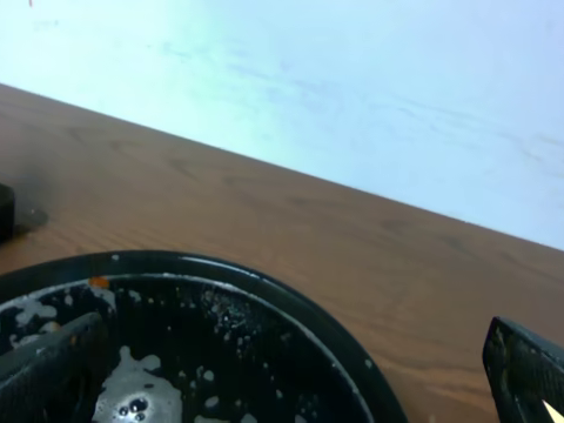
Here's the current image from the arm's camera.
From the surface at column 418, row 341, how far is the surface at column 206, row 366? ~193 millimetres
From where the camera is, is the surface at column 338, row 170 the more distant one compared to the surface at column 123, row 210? Yes.
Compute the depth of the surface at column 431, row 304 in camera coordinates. Depth: 396 millimetres.
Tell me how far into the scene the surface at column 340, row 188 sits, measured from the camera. Somewhere near 602 millimetres.
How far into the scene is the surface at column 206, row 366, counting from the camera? 284 millimetres or so.
